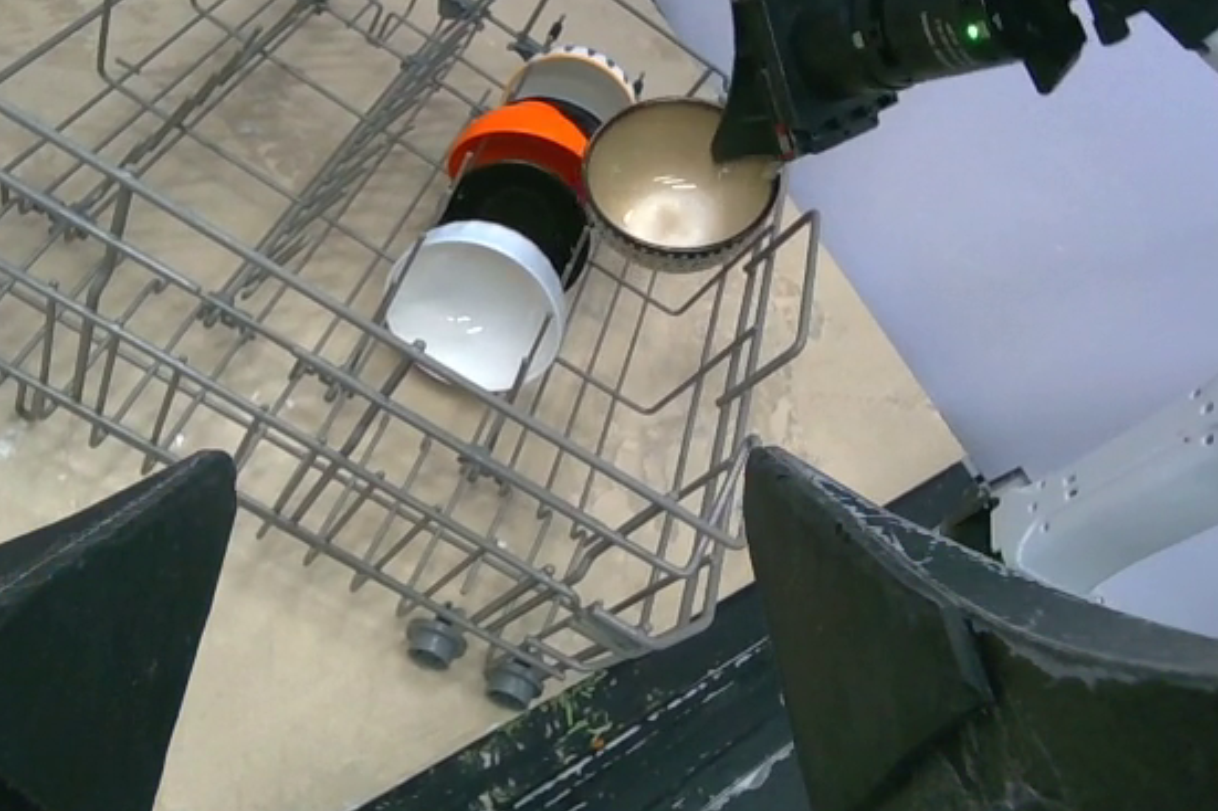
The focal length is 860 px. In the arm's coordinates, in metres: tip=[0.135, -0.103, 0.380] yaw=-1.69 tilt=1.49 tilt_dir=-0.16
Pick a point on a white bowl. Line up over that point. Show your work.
White bowl: pixel (476, 292)
Where the gripper would land: (179, 792)
Gap right in the image: about 0.104 m
Gap up in the image: about 0.278 m
Image right, in the arm's axes = (cos(yaw), sin(yaw)) = (cos(-1.69), sin(-1.69)) = (-0.119, -0.993)
Image up, in the arm's axes = (-sin(yaw), cos(yaw)) = (0.993, -0.119)
Move = gap right * image right + gap up * image up = 0.104 * (-0.119, -0.993) + 0.278 * (0.993, -0.119) = (0.264, -0.136) m
Target = tip + move = (0.135, -0.103) + (0.264, -0.136) = (0.399, -0.239) m
Length of the move = sqrt(0.264^2 + (-0.136)^2) = 0.297 m
Lined up before moving (within 0.02 m)? 0.297 >= 0.02, so no
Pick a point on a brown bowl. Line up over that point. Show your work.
Brown bowl: pixel (679, 213)
Where the gripper would land: (179, 792)
Gap right in the image: about 0.193 m
Gap up in the image: about 0.297 m
Image right, in the arm's axes = (cos(yaw), sin(yaw)) = (cos(-1.69), sin(-1.69)) = (-0.119, -0.993)
Image up, in the arm's axes = (-sin(yaw), cos(yaw)) = (0.993, -0.119)
Move = gap right * image right + gap up * image up = 0.193 * (-0.119, -0.993) + 0.297 * (0.993, -0.119) = (0.272, -0.227) m
Target = tip + move = (0.135, -0.103) + (0.272, -0.227) = (0.407, -0.330) m
Length of the move = sqrt(0.272^2 + (-0.227)^2) = 0.354 m
Lined up before moving (within 0.02 m)? 0.354 >= 0.02, so no
